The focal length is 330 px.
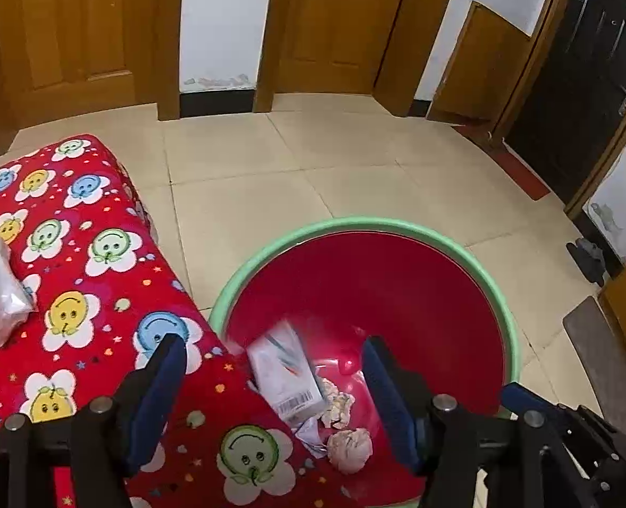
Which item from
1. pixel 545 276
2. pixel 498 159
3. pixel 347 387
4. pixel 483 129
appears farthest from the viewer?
pixel 483 129

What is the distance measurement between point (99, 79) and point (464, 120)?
228.5 cm

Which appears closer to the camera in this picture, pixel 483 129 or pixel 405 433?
pixel 405 433

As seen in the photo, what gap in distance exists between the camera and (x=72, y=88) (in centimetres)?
106.3

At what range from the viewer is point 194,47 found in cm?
106.8

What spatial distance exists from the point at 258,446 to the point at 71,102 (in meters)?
1.702

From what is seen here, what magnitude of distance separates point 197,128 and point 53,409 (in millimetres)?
1376

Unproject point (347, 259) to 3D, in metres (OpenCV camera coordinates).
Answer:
(0.033, 0.005, 0.309)

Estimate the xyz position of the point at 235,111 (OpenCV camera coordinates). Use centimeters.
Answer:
(-35.3, -68.1, 140.5)

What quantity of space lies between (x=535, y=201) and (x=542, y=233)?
352 mm

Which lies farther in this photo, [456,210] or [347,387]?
[456,210]

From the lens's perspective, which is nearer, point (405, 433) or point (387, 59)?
point (405, 433)

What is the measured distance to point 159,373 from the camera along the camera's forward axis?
3.31 inches

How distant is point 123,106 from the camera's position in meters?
1.275

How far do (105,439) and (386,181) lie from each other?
137.2cm

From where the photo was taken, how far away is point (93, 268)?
0.162m

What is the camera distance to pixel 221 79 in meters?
1.252

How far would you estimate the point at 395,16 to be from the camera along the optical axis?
1508 millimetres

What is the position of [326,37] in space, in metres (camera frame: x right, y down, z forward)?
(0.106, -1.178, 1.493)

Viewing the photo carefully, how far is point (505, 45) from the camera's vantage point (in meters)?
1.547

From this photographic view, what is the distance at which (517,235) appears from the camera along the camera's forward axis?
1346 mm

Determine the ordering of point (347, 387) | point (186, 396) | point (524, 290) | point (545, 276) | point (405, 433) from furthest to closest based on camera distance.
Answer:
1. point (545, 276)
2. point (524, 290)
3. point (347, 387)
4. point (186, 396)
5. point (405, 433)

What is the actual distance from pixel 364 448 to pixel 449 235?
1033mm
